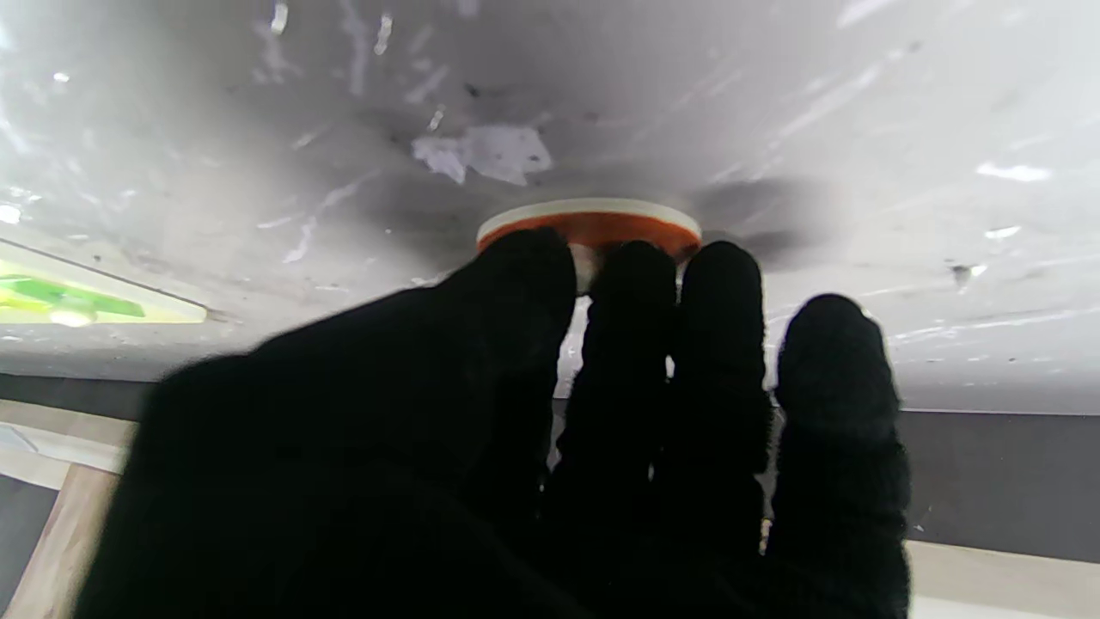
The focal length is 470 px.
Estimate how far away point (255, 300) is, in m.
0.191
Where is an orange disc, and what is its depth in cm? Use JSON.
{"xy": [589, 226], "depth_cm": 10.3}
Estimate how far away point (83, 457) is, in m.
0.597
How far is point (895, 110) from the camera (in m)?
0.065
